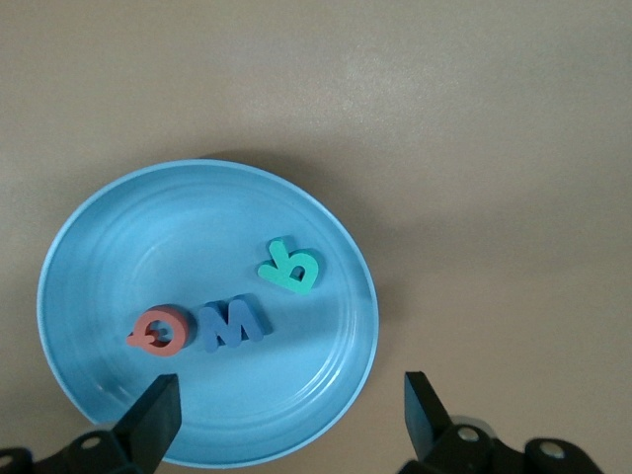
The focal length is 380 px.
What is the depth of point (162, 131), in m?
0.22
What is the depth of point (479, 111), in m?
0.23
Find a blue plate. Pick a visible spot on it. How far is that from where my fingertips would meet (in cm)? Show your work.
Where the fingertips would meet: pixel (292, 377), depth ≈ 16.4 cm
Blue plate: pixel (179, 234), depth ≈ 23.2 cm
Forward = object depth - fingertip depth = 23.2 - 16.4 = 6.8 cm
Right of the fingertips ≈ -7.4 cm
Down from the fingertips ≈ -6.2 cm
Distance = √(forward² + right² + down²) = √(6.8² + (-7.4)² + (-6.2)²) = 11.8 cm
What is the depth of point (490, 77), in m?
0.22
